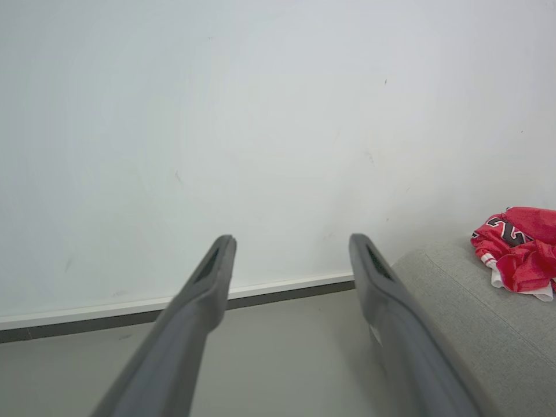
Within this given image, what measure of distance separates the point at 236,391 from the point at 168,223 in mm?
374

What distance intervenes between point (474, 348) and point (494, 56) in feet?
2.165

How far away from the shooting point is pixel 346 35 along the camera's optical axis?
52.2cm

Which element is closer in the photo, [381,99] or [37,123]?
[37,123]

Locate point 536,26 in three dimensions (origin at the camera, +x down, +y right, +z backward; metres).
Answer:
(-0.440, 0.622, -0.644)

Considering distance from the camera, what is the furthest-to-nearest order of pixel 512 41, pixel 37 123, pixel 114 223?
pixel 512 41 → pixel 114 223 → pixel 37 123

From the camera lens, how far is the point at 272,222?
0.669 m

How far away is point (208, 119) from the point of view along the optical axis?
1.688 ft

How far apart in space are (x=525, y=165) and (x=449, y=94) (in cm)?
49.5

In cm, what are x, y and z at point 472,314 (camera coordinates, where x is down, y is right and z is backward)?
(16.8, 30.9, -42.4)

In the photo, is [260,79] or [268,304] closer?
[260,79]

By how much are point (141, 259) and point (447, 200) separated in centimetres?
85.9

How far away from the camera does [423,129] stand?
68.4 cm

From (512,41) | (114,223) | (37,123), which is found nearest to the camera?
(37,123)

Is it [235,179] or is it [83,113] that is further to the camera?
[235,179]

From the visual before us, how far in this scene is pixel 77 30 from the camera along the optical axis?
40.0 cm

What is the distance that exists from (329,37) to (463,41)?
328 millimetres

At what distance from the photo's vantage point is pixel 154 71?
45.4 cm

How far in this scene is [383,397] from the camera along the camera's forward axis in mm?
572

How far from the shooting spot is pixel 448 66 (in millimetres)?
623

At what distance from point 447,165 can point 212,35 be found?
26.57 inches

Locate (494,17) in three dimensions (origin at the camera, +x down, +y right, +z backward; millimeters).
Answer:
(-422, 477, -599)

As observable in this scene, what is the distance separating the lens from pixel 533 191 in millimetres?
990
